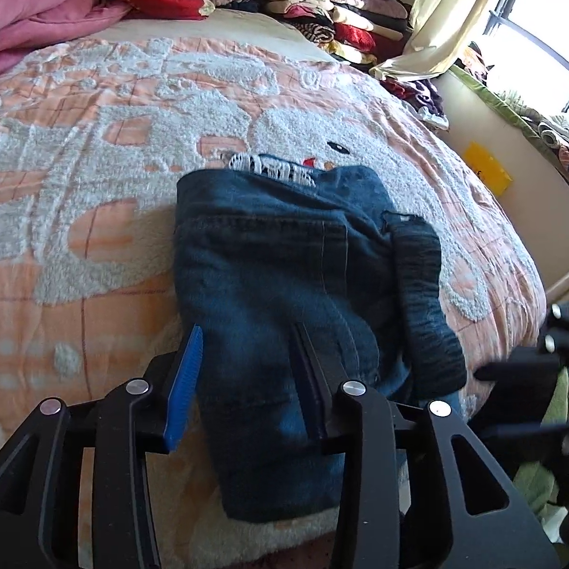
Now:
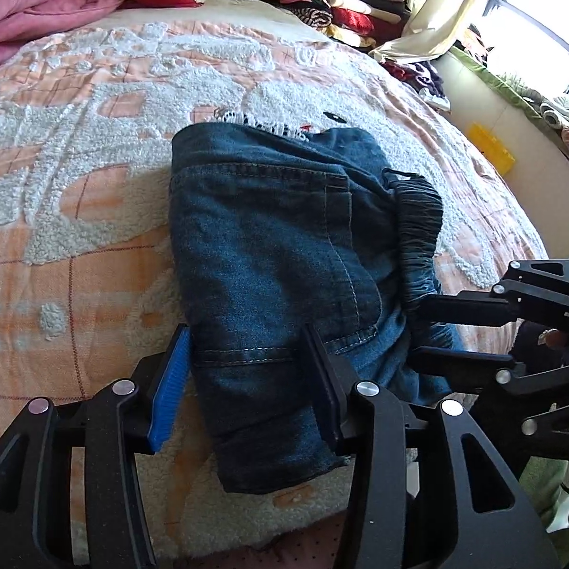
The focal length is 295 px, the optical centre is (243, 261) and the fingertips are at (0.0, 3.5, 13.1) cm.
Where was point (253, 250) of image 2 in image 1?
[253, 302]
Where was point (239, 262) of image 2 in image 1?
[240, 315]
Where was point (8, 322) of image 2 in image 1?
[22, 360]
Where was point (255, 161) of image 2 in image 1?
[254, 214]
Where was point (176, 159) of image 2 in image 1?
[179, 209]
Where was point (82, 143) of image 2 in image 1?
[88, 172]
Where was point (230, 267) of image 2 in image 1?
[231, 320]
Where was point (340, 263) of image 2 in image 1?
[334, 309]
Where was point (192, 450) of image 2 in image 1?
[200, 482]
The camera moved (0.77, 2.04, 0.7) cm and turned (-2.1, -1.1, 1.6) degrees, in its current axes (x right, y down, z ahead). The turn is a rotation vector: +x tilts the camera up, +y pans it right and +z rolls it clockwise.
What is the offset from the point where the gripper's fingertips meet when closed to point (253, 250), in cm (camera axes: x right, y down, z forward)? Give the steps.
Match in image 1: (253, 302)
Lens distortion: small
Corrected for the turn = (253, 302) rotated by (2.1, 1.1, -1.6) degrees = (260, 291)
Shift in y = 291 - 250 = 41 px
Pixels from centre = 291 - 261 = 30 px
Depth = (focal length × move down - pixels from centre × move ahead) / shift = (295 × 2.04 - 30 × 0.7) / 41 = (601.8 - 21) / 41 = 580.8 / 41 = 14.2 cm
Right of the camera = (x - centre x) × depth / focal length = (253 - 243) × 14.2 / 295 = 0.5 cm
Down from the camera = (y - centre y) × depth / focal length = (250 - 261) × 14.2 / 295 = -0.5 cm
From the fingertips = (right, down, depth) - fingertips = (0.5, -0.5, 14.2) - (0.0, 3.5, 13.1) = (0.5, -4.0, 1.1) cm
Between the fingers? no
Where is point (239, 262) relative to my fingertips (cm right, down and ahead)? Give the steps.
Match in image 1: (240, 315)
Lens distortion: small
Corrected for the turn = (240, 315) rotated by (2.1, 1.1, -1.6) degrees = (247, 304)
Shift in y = 304 - 262 = 42 px
Pixels from centre = 304 - 261 = 43 px
Depth = (focal length × move down - pixels from centre × move ahead) / shift = (295 × 2.04 - 43 × 0.7) / 42 = (601.8 - 30.1) / 42 = 571.7 / 42 = 13.6 cm
Right of the camera = (x - centre x) × depth / focal length = (239 - 243) × 13.6 / 295 = -0.2 cm
Down from the camera = (y - centre y) × depth / focal length = (262 - 261) × 13.6 / 295 = 0.0 cm
From the fingertips = (right, down, depth) - fingertips = (-0.2, 0.0, 13.6) - (0.0, 3.5, 13.1) = (-0.2, -3.5, 0.5) cm
Between the fingers? no
